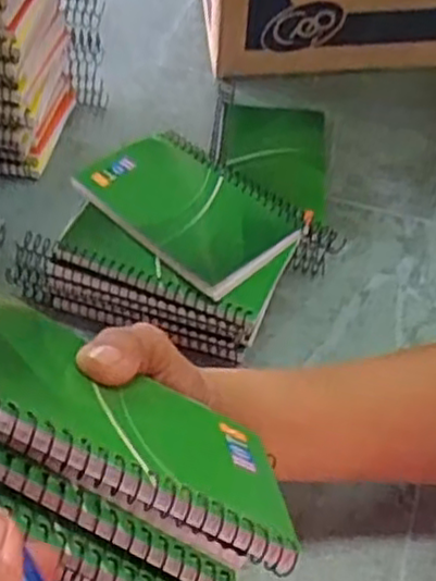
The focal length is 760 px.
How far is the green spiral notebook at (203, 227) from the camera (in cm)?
47.0
